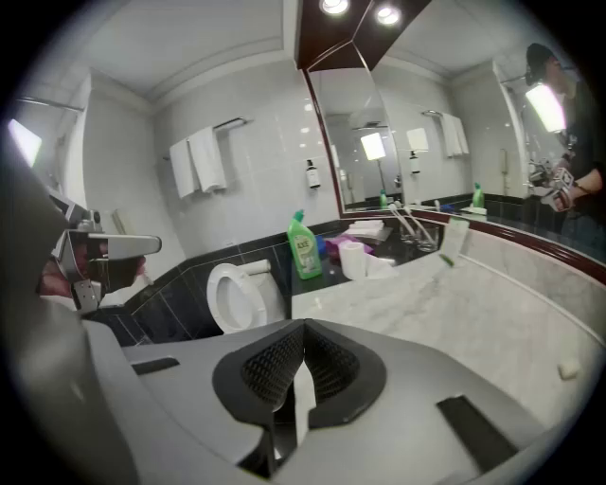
Q1. What distance separates the spot at 289,262 from the spot at 407,269? (in inches) Digits only.
A1. 29.1

Q2. Any idea how far the spot at 252,211 is from the spot at 190,201? (in inches) Digits only.
A2. 18.7

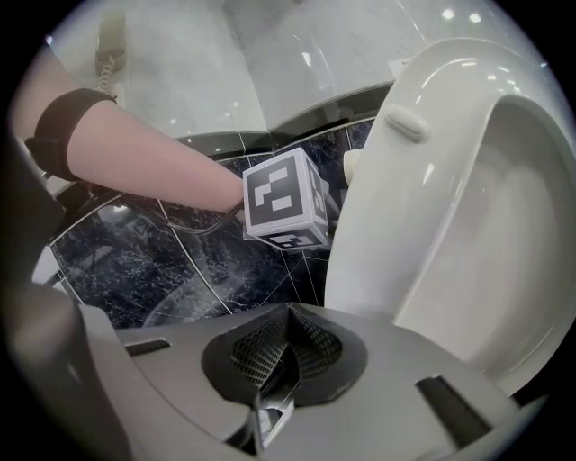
Q3. What distance separates the spot at 175,298 from the spot at 258,305? (in inches) Digits only.
A3. 9.4

Q4. Any idea how far the spot at 260,343 is from the spot at 384,222? (in inches) Digits only.
A4. 4.5

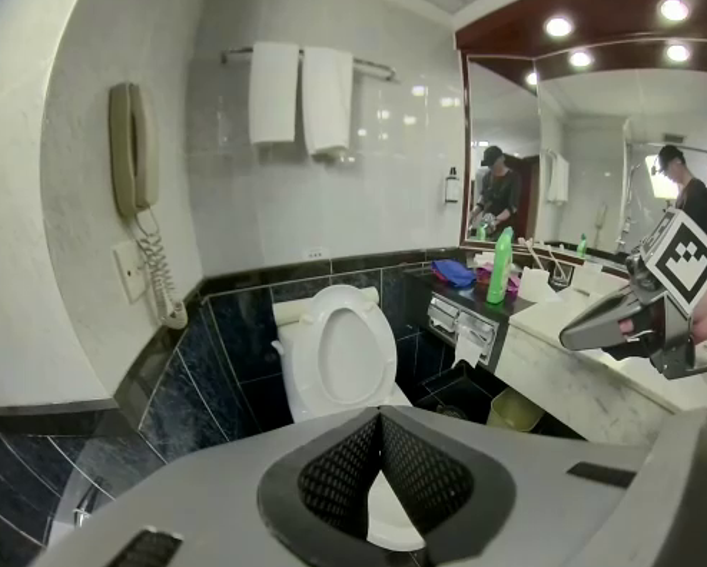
Q5. What distance separates the spot at 274,367 from the spot at 498,252? (in inches) Digits only.
A5. 37.6

Q6. Any idea how far the spot at 272,168 is from the spot at 231,225? (in inches) Digits only.
A6. 9.1

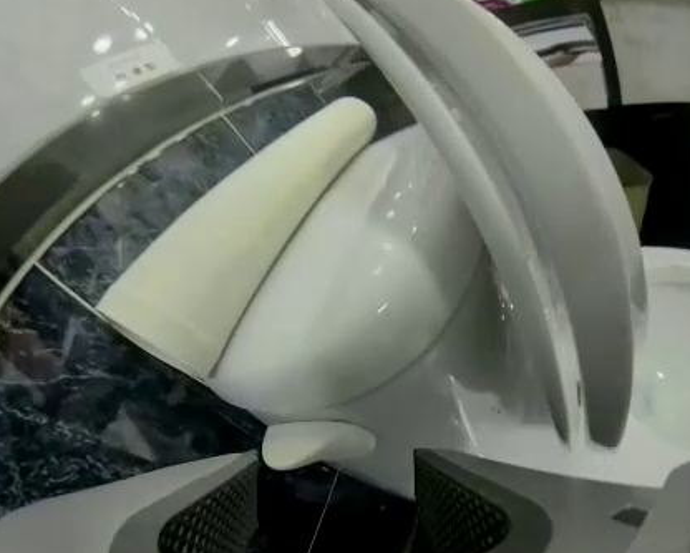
Q7. What distance separates the spot at 179,141 from the spot at 262,113? (in inches) Digits only.
A7. 5.1

Q8. Any idea how far the spot at 450,523 is from the spot at 342,449? (in inches) Digits only.
A8. 3.1

